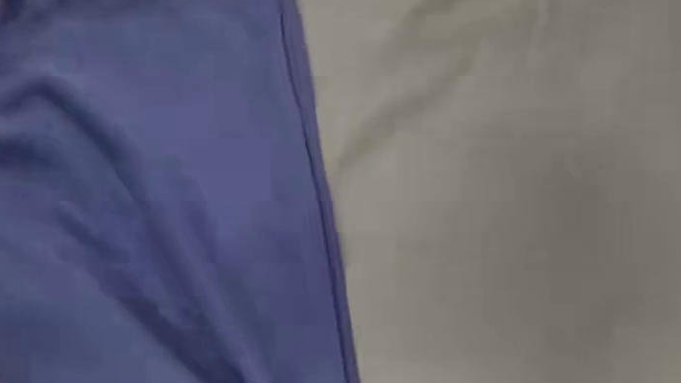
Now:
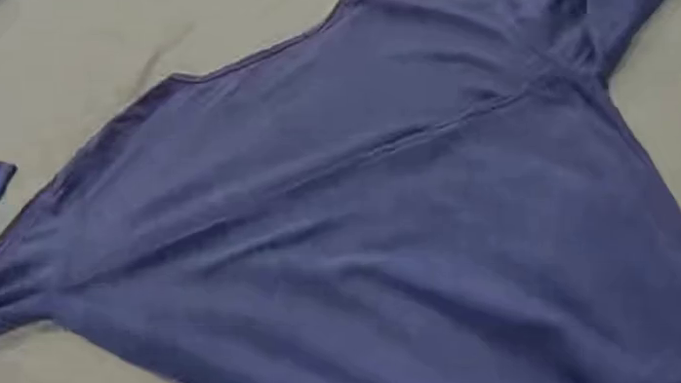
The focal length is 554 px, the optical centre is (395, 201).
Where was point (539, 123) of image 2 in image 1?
[198, 27]
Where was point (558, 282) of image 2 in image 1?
[168, 186]
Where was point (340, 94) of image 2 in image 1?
[44, 4]
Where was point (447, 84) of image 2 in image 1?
out of view
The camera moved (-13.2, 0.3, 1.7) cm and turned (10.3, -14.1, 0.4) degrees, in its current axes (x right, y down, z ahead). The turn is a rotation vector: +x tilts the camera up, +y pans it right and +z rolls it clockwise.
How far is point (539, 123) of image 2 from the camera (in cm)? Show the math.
In image 1: (198, 27)
Lens distortion: too large to triangulate
Depth: about 34.6 cm
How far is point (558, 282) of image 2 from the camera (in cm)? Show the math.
In image 1: (168, 186)
Lens distortion: too large to triangulate
Depth: about 27.5 cm
